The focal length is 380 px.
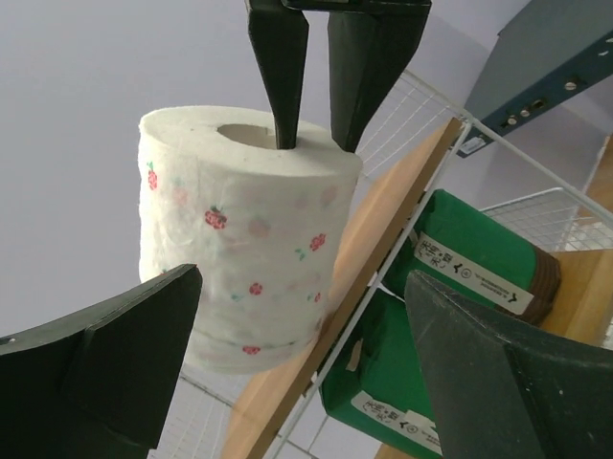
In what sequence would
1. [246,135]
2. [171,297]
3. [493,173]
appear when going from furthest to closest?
1. [493,173]
2. [246,135]
3. [171,297]

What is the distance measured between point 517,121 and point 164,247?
1.666 feet

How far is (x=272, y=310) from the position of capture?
0.178 metres

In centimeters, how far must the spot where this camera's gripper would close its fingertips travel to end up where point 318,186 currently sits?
3.9

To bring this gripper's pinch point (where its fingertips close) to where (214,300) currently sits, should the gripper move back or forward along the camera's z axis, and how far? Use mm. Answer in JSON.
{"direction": "forward", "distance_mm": 22}

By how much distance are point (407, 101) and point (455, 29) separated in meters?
0.196

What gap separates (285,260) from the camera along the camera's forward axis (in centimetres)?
16.7

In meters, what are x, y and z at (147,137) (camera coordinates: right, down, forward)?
(-0.068, -0.041, 0.158)

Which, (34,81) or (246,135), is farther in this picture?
(34,81)

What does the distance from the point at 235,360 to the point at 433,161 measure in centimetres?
17.0

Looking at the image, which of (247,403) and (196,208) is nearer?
(196,208)

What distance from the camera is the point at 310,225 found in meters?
0.162

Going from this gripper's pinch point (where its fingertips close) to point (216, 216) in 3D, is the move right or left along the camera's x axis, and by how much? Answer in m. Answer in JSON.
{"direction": "left", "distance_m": 0.031}

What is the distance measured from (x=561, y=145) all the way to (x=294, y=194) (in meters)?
0.828

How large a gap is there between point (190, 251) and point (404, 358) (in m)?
0.190

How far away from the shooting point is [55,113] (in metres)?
0.607

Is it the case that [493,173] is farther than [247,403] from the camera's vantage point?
Yes

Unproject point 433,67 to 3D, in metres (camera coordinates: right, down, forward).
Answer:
(0.245, -0.328, 0.733)

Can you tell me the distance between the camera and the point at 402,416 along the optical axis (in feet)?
0.913

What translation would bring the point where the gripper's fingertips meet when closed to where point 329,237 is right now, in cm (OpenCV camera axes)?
(1.6, -1.7, 2.6)

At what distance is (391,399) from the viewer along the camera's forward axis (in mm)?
276

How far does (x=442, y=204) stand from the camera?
30.6 centimetres

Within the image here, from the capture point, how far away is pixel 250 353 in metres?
0.185

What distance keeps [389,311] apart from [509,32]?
2.026 ft

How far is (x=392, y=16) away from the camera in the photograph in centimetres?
14.9

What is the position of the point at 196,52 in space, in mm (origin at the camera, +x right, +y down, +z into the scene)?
(-199, -324, 662)

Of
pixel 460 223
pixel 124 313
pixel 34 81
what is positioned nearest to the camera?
pixel 124 313
